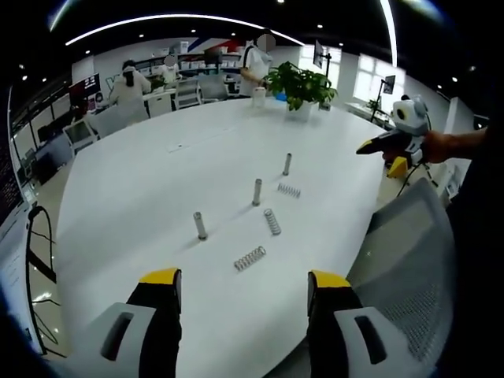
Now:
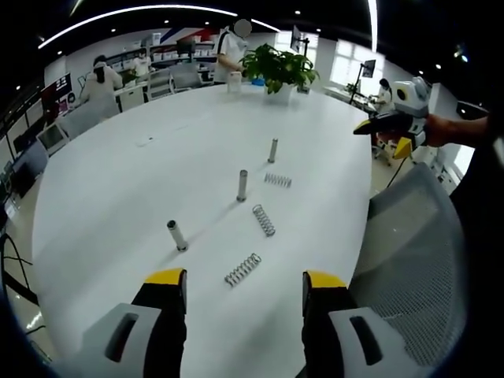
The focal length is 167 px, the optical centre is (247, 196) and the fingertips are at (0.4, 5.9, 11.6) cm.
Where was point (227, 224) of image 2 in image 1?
[241, 222]
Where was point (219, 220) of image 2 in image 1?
[235, 218]
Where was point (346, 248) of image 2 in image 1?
[343, 253]
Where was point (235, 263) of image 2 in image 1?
[244, 252]
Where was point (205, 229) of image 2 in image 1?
[222, 224]
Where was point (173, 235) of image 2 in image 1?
[197, 224]
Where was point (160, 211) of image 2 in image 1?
[181, 208]
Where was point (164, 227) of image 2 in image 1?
[189, 218]
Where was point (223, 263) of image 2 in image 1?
[234, 251]
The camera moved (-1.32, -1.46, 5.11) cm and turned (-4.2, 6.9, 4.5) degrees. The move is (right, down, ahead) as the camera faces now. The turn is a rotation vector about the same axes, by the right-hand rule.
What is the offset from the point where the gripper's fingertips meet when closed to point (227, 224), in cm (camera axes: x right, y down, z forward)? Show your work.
Match in image 1: (241, 222)
Lens distortion: small
Without the rotation = (241, 222) rotated by (4.2, -6.9, -4.5) degrees = (222, 211)
Disparity in y = 211 - 224 = -13 px
Pixels from centre = 211 - 196 = 15 px
Depth = (focal length * move down - pixels from centre * move ahead) / disparity = (167 * (-1.46) - 15 * 5.11) / (-13) = (-243.82 - 76.65) / (-13) = -320.47 / (-13) = 24.7 cm
Right of the camera: about -3.1 cm
Down from the camera: about 4.2 cm
From the fingertips = (right, down, depth) - fingertips = (-3.1, 4.2, 24.7) - (0.4, 5.9, 11.6) = (-3.5, -1.7, 13.1) cm
If I closed now, would that point be between the fingertips? no
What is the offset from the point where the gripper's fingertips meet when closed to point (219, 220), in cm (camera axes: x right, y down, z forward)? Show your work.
Match in image 1: (235, 218)
Lens distortion: small
Without the rotation = (235, 218) rotated by (4.2, -6.9, -4.5) degrees = (216, 208)
Disparity in y = 208 - 220 = -12 px
Pixels from centre = 208 - 196 = 12 px
Depth = (focal length * move down - pixels from centre * move ahead) / disparity = (167 * (-1.46) - 12 * 5.11) / (-12) = (-243.82 - 61.32) / (-12) = -305.14 / (-12) = 25.4 cm
Right of the camera = (x - centre x) * depth / focal length = (219 - 247) * 25.4 / 167 = -4.3 cm
Down from the camera = (y - centre y) * depth / focal length = (220 - 196) * 25.4 / 167 = 3.7 cm
From the fingertips = (right, down, depth) - fingertips = (-4.3, 3.7, 25.4) - (0.4, 5.9, 11.6) = (-4.7, -2.2, 13.8) cm
If I closed now, would that point be between the fingertips? no
